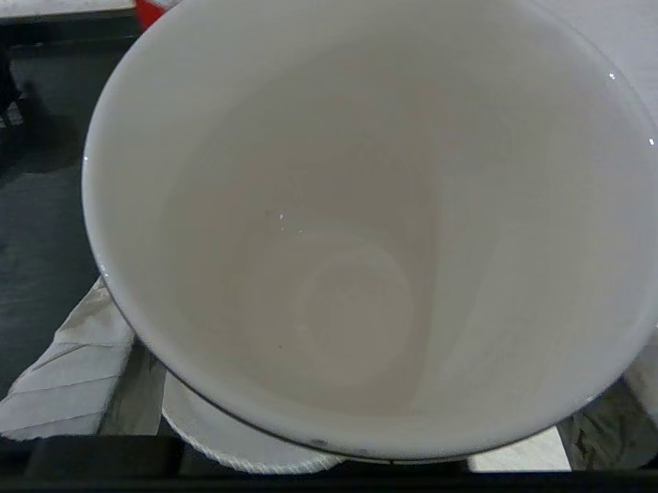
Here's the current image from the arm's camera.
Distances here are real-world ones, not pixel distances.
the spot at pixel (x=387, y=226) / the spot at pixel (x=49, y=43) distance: 213 millimeters
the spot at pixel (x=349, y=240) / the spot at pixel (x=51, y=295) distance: 136 millimeters
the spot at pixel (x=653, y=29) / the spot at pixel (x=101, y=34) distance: 313 millimeters
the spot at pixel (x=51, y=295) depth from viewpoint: 184 millimeters
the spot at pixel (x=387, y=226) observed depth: 137 millimeters
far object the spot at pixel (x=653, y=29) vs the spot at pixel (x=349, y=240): The spot at pixel (x=653, y=29)
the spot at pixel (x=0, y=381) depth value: 171 millimeters
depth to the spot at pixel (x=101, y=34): 229 millimeters
